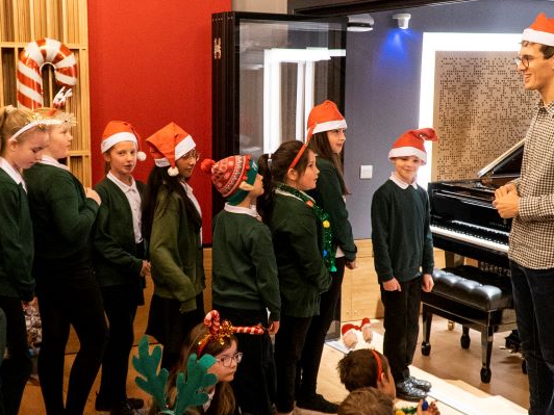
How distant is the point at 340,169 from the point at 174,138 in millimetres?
884

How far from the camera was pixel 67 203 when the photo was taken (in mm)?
3371

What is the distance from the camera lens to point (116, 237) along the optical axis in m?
3.76

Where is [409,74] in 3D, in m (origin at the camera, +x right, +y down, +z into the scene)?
(0.98, -0.99, 6.17)

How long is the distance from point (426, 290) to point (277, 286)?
120 cm

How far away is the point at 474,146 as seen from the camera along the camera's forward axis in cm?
663

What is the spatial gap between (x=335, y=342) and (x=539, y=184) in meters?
2.34

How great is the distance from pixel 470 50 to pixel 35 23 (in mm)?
3391

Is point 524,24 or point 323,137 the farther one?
point 524,24

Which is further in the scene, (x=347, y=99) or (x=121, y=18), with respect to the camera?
(x=347, y=99)

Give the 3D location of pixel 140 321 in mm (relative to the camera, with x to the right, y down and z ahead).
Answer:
(-855, 715, 5107)

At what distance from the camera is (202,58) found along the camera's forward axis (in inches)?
208

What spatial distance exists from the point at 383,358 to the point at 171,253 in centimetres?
124

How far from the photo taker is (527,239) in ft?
10.9

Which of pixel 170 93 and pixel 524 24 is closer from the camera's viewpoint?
pixel 170 93

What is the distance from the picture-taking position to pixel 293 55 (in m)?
5.21

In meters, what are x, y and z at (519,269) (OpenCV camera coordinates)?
(1.00, 0.26, 3.43)

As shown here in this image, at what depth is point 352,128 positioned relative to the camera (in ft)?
19.4

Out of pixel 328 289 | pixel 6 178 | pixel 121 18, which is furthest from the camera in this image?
pixel 121 18

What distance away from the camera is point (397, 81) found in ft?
20.1

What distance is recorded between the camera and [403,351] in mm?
4292

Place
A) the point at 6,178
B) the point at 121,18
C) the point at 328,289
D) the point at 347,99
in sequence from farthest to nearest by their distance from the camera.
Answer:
1. the point at 347,99
2. the point at 121,18
3. the point at 328,289
4. the point at 6,178

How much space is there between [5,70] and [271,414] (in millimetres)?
2523
